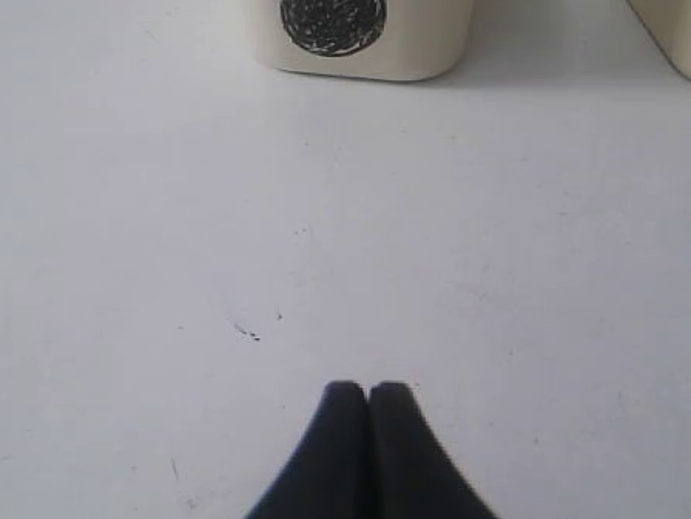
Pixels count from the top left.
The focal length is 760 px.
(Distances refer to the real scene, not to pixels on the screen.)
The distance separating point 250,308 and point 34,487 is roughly 11.1 centimetres.
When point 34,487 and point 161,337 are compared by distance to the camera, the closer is point 34,487.
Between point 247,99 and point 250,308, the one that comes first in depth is point 250,308.
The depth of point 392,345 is 32.5 centimetres.
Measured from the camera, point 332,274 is 36.0 centimetres away.
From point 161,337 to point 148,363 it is 1.5 centimetres.
